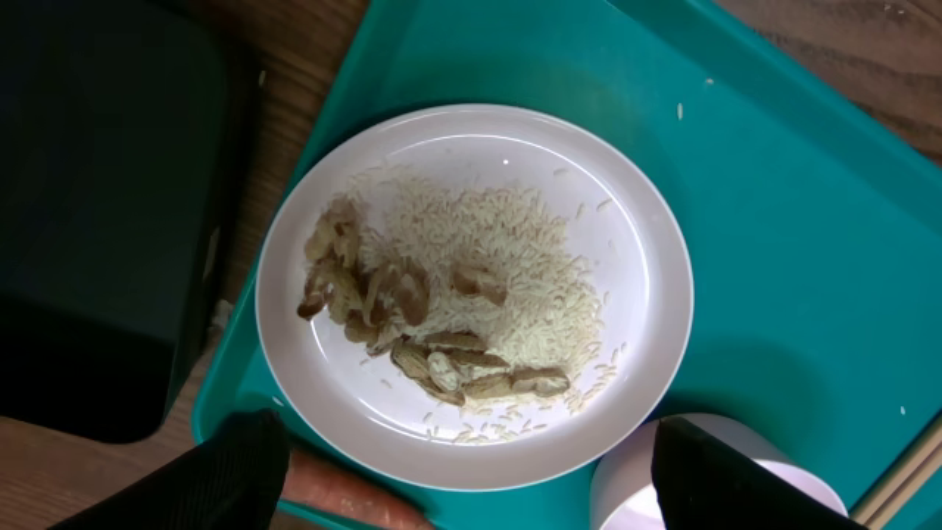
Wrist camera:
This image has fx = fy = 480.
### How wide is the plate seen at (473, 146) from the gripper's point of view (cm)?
Somewhere near 18 cm.

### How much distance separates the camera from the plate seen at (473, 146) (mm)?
Depth: 191 mm.

